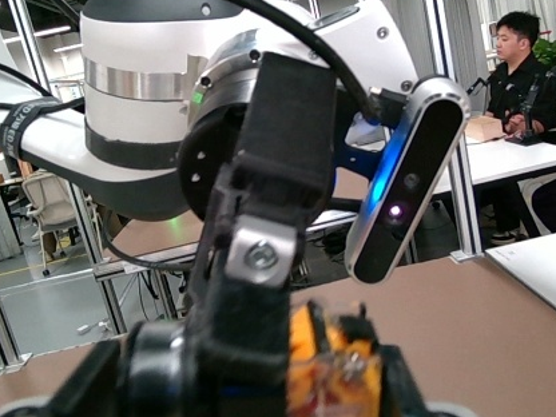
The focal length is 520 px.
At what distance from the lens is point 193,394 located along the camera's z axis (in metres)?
0.13

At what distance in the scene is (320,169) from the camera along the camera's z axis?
0.17 m

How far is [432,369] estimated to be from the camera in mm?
885

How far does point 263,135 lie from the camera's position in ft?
0.56

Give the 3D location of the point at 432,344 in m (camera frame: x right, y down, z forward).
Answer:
(0.283, 0.247, 0.958)

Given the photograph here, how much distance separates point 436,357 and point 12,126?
779 millimetres

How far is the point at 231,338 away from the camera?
0.13 metres

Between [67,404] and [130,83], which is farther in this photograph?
[130,83]

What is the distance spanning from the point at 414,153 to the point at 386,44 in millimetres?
57

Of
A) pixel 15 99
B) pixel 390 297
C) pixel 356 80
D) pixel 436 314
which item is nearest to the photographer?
pixel 356 80

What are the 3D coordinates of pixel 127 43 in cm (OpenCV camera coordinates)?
(-8.6, -9.5, 29.3)

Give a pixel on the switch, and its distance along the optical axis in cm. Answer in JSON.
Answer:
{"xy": [330, 393], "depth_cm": 13.7}

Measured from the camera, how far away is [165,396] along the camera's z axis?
0.13 m

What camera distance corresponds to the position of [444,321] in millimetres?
1024

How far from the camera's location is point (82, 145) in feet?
1.23

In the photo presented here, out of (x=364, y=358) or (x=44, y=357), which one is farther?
(x=44, y=357)

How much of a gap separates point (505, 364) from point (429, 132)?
777mm

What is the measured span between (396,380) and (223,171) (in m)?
0.08
